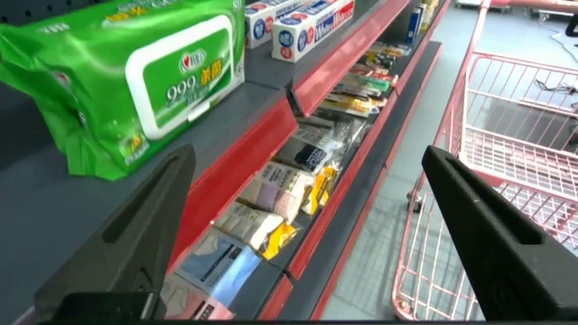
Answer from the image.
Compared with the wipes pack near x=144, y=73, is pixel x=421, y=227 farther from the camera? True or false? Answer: true
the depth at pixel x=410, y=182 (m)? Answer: 1.486
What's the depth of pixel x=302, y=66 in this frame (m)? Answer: 0.375
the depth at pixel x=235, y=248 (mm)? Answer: 615
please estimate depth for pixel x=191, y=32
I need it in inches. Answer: 9.4
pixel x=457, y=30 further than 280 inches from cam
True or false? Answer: false
